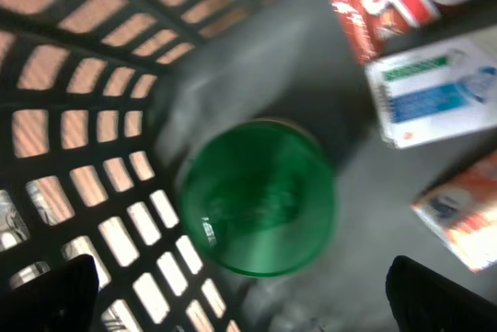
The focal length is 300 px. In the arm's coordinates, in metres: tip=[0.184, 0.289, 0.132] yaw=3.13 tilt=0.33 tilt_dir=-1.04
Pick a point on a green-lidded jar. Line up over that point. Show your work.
Green-lidded jar: pixel (259, 197)
Where the gripper would land: (252, 233)
Error right in the image: about 0.003 m
Error up in the image: about 0.015 m
Image right, in the arm's axes = (cos(yaw), sin(yaw)) = (cos(3.13), sin(3.13)) = (-1.000, 0.012)
Image up, in the arm's axes = (-sin(yaw), cos(yaw)) = (-0.012, -1.000)
Move = error right * image right + error up * image up = 0.003 * (-1.000, 0.012) + 0.015 * (-0.012, -1.000) = (-0.003, -0.015) m
Goal = tip + move = (0.184, 0.289) + (-0.003, -0.015) = (0.181, 0.274) m
Length of the move = sqrt((-0.003)^2 + (-0.015)^2) = 0.015 m
Already lined up (within 0.02 m)? 0.015 < 0.02, so yes
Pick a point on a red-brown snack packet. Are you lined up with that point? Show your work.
Red-brown snack packet: pixel (375, 19)
Where the gripper would land: (252, 233)
Error right in the image: about 0.056 m
Error up in the image: about 0.100 m
Image right, in the arm's axes = (cos(yaw), sin(yaw)) = (cos(3.13), sin(3.13)) = (-1.000, 0.012)
Image up, in the arm's axes = (-sin(yaw), cos(yaw)) = (-0.012, -1.000)
Move = error right * image right + error up * image up = 0.056 * (-1.000, 0.012) + 0.100 * (-0.012, -1.000) = (-0.057, -0.099) m
Goal = tip + move = (0.184, 0.289) + (-0.057, -0.099) = (0.127, 0.190) m
Length of the move = sqrt((-0.057)^2 + (-0.099)^2) = 0.114 m
Lined up (within 0.02 m)? 0.114 >= 0.02, so no
